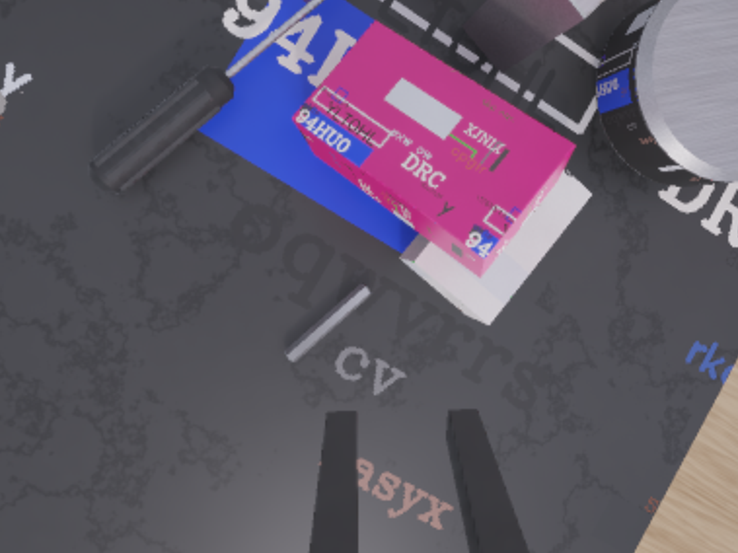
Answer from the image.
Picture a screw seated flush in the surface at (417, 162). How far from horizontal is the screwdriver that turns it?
65°

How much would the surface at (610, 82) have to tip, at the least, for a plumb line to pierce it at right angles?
90°

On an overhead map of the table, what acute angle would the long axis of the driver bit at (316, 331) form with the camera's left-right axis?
40°

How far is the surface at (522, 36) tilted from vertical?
0°

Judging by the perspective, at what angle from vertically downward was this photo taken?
11°

